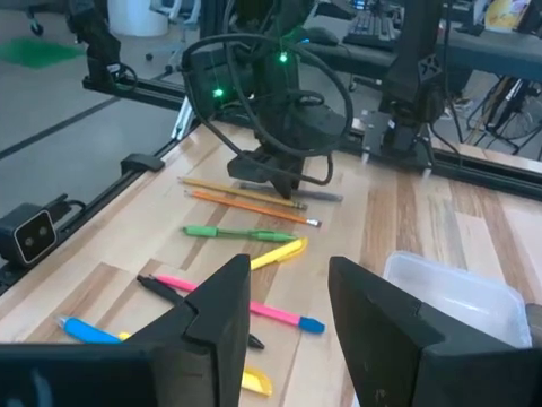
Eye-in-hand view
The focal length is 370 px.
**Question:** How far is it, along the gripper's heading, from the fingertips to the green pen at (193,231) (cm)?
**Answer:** 30

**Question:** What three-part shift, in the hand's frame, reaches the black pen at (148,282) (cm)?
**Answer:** 12 to the left; 14 down; 22 forward

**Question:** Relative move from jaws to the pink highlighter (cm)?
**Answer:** 4 to the right; 17 down; 19 forward

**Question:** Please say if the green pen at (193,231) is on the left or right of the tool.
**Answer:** left

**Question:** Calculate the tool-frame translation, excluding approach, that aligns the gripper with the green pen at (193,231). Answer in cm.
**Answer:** 9 to the left; 13 down

